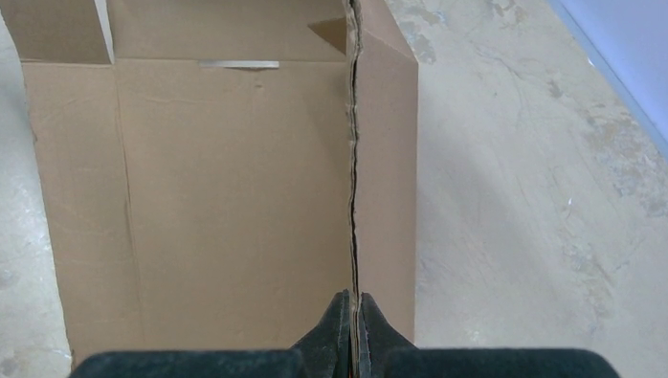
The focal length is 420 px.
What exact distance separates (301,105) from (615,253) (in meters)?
0.377

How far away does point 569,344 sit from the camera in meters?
0.402

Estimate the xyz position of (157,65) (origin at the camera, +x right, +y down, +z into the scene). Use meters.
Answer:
(-0.131, -0.092, 0.321)

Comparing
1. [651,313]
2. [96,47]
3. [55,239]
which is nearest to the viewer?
[96,47]

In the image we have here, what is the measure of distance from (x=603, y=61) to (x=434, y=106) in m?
0.250

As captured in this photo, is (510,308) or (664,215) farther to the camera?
(664,215)

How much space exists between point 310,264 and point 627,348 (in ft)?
1.143

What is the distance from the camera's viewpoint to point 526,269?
16.52 inches

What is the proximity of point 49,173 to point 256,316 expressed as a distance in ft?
0.637

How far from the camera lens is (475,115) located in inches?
18.18

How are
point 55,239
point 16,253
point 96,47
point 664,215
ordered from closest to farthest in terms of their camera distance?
point 96,47 < point 55,239 < point 16,253 < point 664,215

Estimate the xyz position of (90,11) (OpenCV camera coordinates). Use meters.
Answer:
(-0.160, -0.117, 0.288)

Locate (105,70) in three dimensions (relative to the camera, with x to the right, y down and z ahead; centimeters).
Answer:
(-16.6, -8.6, 31.5)

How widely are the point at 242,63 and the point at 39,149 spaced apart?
0.533 feet

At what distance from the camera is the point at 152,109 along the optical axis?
32.8 centimetres

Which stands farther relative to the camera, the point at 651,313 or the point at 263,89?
the point at 651,313

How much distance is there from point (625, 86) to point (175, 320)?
574mm

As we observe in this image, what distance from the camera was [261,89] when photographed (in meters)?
0.330

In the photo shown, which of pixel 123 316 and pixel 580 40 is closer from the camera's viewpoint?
pixel 123 316

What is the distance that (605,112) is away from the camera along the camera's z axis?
1.580ft

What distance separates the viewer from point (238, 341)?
36.1 cm

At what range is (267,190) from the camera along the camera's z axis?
0.344 m

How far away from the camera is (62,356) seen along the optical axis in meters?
0.359
